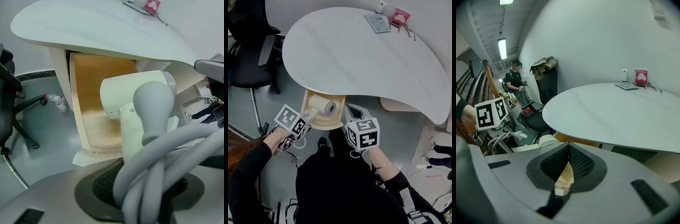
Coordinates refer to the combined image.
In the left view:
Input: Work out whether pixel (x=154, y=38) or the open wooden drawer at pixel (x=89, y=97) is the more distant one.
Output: It would be the open wooden drawer at pixel (x=89, y=97).
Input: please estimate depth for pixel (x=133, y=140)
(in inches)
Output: I'd say 4.0 inches.
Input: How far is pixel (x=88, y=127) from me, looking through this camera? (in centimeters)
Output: Looks like 28.8 centimeters.
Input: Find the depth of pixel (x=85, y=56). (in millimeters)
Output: I'd say 259 millimeters.
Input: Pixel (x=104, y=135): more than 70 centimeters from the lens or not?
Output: no
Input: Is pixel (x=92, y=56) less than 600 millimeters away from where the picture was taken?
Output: yes
